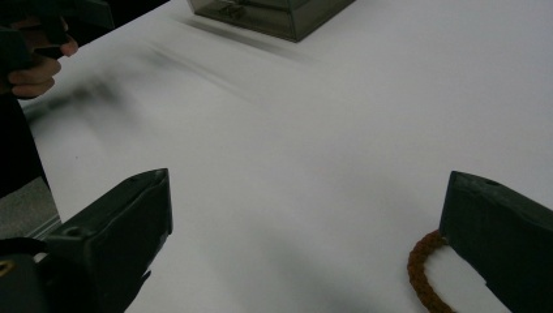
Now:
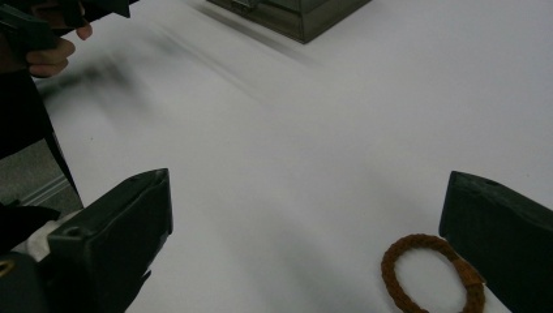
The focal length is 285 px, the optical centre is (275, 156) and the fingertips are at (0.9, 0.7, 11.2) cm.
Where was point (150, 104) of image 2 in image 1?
[139, 117]
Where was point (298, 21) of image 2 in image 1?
[287, 20]
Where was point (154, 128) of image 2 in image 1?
[143, 140]
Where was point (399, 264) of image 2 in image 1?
[429, 266]
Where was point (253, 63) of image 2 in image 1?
[245, 66]
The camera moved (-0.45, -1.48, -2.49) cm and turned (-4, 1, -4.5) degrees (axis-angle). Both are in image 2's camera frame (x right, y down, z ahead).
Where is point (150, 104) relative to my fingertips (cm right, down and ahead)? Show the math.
In image 1: (139, 117)
Lens distortion: small
Without the rotation = (139, 117) rotated by (4, -1, 4.5) degrees = (135, 85)
Shift in y = 85 - 104 = -19 px
Pixels from centre = 85 - 156 = -71 px
Depth = (focal length × move down - pixels from centre × move ahead) / shift = (285 × (-1.48) - (-71) × (-2.49)) / (-19) = (-421.8 - 176.79) / (-19) = -598.59 / (-19) = 31.5 cm
Right of the camera ≈ -14.0 cm
Down from the camera ≈ -5.7 cm
From the fingertips = (right, down, depth) - fingertips = (-14.0, -5.7, 31.5) - (0.9, 0.7, 11.2) = (-14.9, -6.4, 20.3) cm
If I closed now, would that point be between the fingertips? no
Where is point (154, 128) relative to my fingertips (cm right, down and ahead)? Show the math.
In image 1: (143, 140)
Lens distortion: small
Without the rotation = (143, 140) rotated by (4, -1, 4.5) degrees = (138, 109)
Shift in y = 109 - 128 = -19 px
Pixels from centre = 109 - 156 = -47 px
Depth = (focal length × move down - pixels from centre × move ahead) / shift = (285 × (-1.48) - (-47) × (-2.49)) / (-19) = (-421.8 - 117.03) / (-19) = -538.83 / (-19) = 28.4 cm
Right of the camera = (x - centre x) × depth / focal length = (154 - 275) × 28.4 / 285 = -12.1 cm
Down from the camera = (y - centre y) × depth / focal length = (128 - 156) × 28.4 / 285 = -2.8 cm
From the fingertips = (right, down, depth) - fingertips = (-12.1, -2.8, 28.4) - (0.9, 0.7, 11.2) = (-13.0, -3.5, 17.2) cm
If I closed now, would that point be between the fingertips? no
